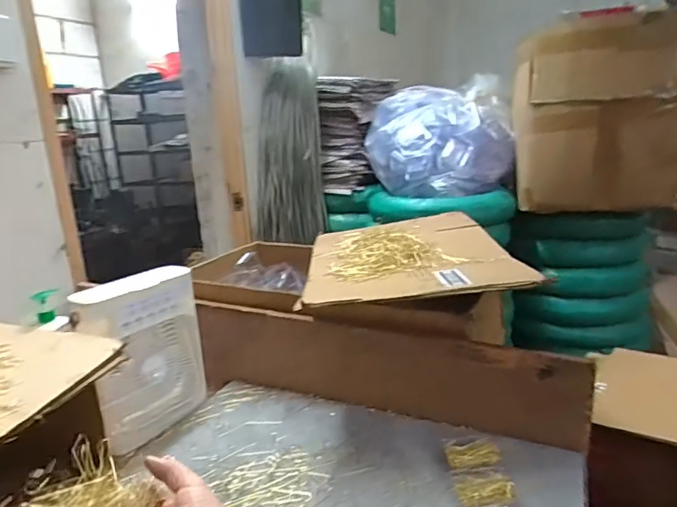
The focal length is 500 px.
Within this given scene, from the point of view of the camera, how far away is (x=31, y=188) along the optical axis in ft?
3.327

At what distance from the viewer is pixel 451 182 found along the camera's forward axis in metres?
1.537

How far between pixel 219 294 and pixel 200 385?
16.8cm

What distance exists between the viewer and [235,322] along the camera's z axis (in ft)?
3.109

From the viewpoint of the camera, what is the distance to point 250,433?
2.655 ft

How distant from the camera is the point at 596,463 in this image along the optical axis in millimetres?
920

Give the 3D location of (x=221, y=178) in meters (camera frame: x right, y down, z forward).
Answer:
(-0.424, -0.274, 1.826)

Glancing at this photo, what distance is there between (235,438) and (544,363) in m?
0.487

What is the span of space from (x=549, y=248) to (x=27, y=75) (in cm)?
150.8

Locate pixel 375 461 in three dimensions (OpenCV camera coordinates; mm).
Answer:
(53, 298, 721)

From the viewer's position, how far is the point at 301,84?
177.7 cm

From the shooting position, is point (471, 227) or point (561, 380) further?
point (471, 227)

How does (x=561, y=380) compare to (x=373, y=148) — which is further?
(x=373, y=148)

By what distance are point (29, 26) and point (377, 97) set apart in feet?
3.695

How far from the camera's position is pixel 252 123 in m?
1.775

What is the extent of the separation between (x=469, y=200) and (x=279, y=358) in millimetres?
817

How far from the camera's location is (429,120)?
5.232 feet

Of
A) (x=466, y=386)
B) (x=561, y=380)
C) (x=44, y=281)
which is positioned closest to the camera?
(x=561, y=380)

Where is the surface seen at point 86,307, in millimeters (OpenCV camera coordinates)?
(-368, 79, 734)

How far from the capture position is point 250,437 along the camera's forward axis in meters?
0.801

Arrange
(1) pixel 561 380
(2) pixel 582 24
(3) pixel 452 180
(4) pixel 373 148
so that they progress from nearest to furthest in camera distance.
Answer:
(1) pixel 561 380 → (2) pixel 582 24 → (3) pixel 452 180 → (4) pixel 373 148

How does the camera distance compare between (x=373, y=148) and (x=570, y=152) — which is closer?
(x=570, y=152)

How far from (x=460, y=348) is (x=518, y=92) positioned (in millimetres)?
1084
